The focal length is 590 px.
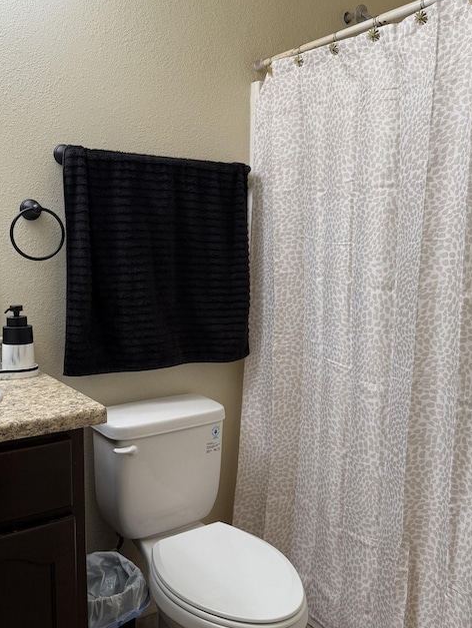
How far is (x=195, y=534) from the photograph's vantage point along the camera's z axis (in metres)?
1.68

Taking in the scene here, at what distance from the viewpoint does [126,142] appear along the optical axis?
1.83 metres

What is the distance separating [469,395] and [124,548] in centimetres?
120

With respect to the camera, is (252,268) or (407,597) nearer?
(407,597)

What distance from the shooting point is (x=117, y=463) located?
1.66 metres

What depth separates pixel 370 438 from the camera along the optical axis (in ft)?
5.72

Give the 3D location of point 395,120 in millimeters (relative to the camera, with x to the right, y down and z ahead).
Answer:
(438, -533, 1635)

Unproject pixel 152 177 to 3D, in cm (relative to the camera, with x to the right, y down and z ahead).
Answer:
(-26, -42, 180)

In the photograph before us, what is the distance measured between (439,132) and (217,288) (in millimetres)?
820

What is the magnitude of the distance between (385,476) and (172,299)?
0.84 meters

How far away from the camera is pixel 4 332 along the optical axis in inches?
61.7

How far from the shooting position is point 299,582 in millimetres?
1499

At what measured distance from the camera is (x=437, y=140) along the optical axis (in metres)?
1.52

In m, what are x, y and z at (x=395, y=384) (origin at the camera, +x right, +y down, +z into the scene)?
(0.45, 0.20, 1.68)

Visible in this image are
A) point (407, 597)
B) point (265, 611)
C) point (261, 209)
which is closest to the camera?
point (265, 611)

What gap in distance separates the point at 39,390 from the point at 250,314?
0.89 m

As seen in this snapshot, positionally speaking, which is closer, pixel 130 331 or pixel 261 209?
pixel 130 331

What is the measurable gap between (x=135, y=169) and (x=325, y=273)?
2.20 ft

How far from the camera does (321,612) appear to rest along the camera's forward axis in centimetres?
196

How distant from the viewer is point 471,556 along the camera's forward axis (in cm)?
150

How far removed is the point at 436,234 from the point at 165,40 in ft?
3.45

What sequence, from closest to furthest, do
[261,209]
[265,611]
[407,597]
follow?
1. [265,611]
2. [407,597]
3. [261,209]

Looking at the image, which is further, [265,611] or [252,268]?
[252,268]
